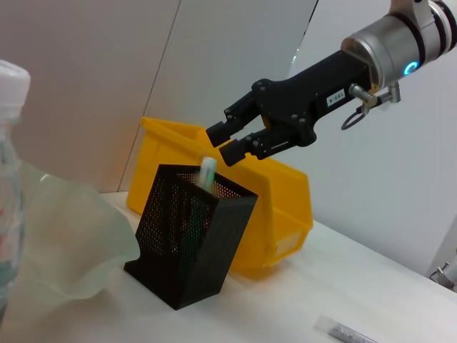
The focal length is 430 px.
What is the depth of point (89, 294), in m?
0.272
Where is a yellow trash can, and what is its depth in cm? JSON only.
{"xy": [280, 225], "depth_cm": 58.3}
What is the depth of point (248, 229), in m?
0.480
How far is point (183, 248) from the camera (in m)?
0.379
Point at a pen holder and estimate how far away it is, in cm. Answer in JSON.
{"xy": [191, 229], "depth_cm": 37.4}
